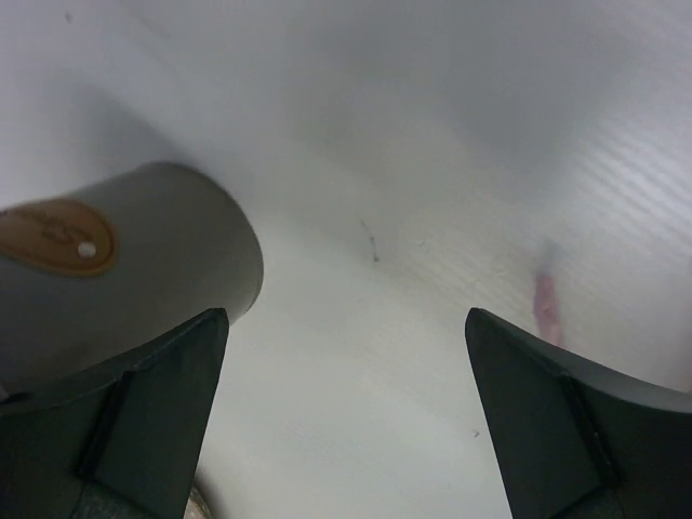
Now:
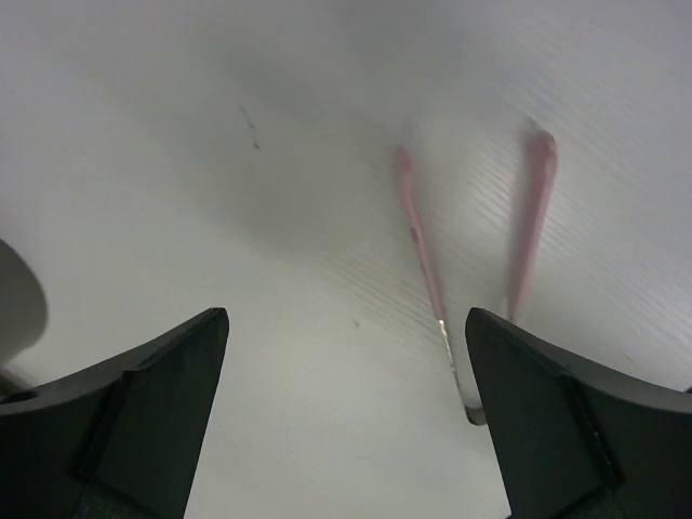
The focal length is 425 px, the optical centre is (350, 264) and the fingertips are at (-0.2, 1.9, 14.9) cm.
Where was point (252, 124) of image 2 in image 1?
[372, 237]
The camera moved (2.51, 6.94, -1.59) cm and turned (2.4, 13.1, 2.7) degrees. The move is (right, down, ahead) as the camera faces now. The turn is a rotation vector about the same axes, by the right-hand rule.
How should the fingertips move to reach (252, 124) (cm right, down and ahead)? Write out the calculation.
In image 1: (372, 237)
Lens distortion: small
With the camera's turn undone = (372, 237) rotated by (-2.4, -13.1, -2.7) degrees = (273, 256)
Disparity in y = 256 − 124 = 132 px
Pixels from centre = 256 − 264 = -8 px
Depth = (focal length × move down − pixels from centre × move ahead) ÷ disparity = (425 × 6.94 − (-8) × (-1.59)) ÷ 132 = (2949.5 − 12.72) ÷ 132 = 2936.78 ÷ 132 = 22.2 cm
Right of the camera = (x − centre x) × depth ÷ focal length = (252 − 350) × 22.2 ÷ 425 = -5.1 cm
Down from the camera = (y − centre y) × depth ÷ focal length = (124 − 264) × 22.2 ÷ 425 = -7.3 cm
Offset = (right, down, depth) − fingertips = (-5.1, -7.3, 22.2) − (-0.2, 1.9, 14.9) = (-4.9, -9.2, 7.3) cm
Would closing now pinch that exact spot? no
